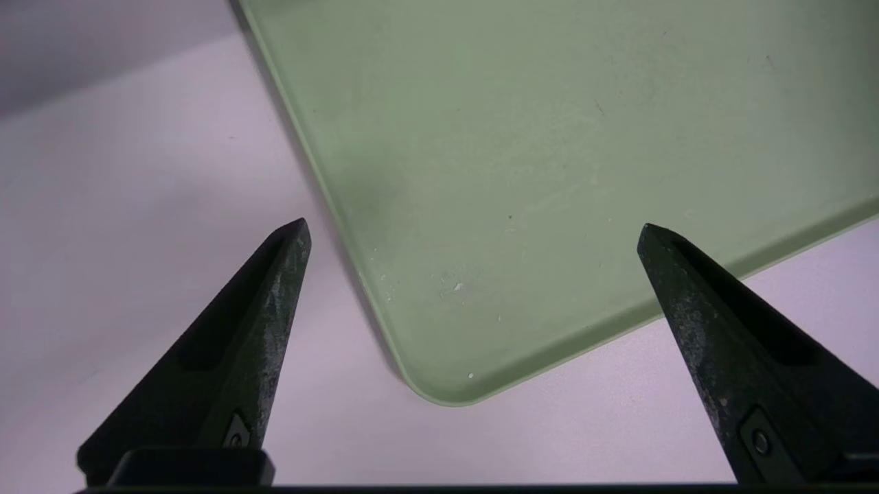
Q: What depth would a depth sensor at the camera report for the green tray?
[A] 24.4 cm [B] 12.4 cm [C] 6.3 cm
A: [A] 24.4 cm
